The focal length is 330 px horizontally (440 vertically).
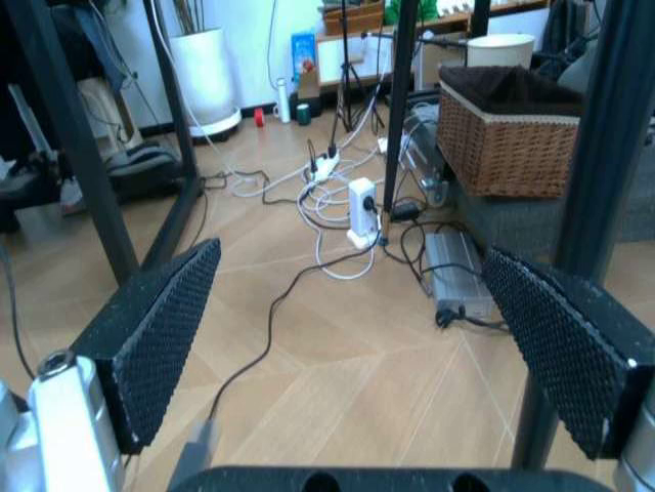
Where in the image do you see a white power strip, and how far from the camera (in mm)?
(360, 200), 1083 mm

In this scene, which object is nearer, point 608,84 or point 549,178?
point 608,84

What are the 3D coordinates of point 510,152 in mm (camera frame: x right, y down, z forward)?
(516, -196, 927)

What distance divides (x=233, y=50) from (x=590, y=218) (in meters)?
2.44

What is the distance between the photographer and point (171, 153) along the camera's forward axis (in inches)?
61.35

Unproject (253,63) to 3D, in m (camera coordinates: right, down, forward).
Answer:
(-0.523, -0.981, 2.374)

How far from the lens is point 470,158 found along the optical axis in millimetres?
997

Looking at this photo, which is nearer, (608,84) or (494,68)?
(608,84)

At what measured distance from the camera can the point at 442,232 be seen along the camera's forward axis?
3.720 feet

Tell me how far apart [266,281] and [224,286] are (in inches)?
5.48

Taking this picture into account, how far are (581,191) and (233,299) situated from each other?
0.90 metres

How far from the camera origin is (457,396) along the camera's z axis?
70.8 centimetres

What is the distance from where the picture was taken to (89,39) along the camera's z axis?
1.57m

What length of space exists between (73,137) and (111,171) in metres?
0.78

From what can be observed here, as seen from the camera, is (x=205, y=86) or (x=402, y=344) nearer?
(x=402, y=344)

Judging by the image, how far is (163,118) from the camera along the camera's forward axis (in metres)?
2.47

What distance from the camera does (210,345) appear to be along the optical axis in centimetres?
89.7

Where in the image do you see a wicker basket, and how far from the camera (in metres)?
(507, 129), 0.900 metres

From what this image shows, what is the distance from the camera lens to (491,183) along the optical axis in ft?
3.17
